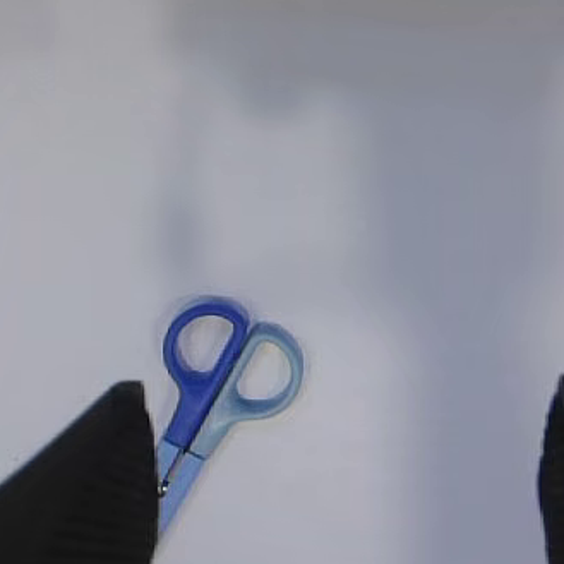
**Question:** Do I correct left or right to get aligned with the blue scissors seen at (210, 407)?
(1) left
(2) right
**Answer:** 1

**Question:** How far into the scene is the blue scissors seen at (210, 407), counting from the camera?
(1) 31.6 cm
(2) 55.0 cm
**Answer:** 1

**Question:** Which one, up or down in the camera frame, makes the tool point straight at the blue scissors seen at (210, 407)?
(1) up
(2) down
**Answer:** 2

